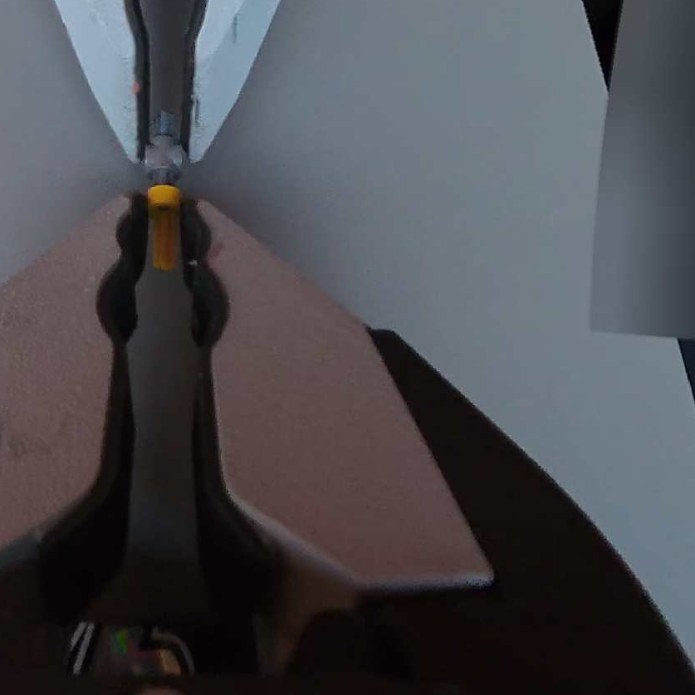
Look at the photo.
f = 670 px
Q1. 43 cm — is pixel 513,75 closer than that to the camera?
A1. Yep

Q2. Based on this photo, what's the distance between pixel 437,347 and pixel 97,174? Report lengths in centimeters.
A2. 9.8 cm

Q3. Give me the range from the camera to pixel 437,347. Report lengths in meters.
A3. 0.188 m

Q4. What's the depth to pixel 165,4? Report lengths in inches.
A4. 6.7 in

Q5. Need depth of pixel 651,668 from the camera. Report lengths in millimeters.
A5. 70 mm

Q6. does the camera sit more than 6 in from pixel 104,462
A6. Nope

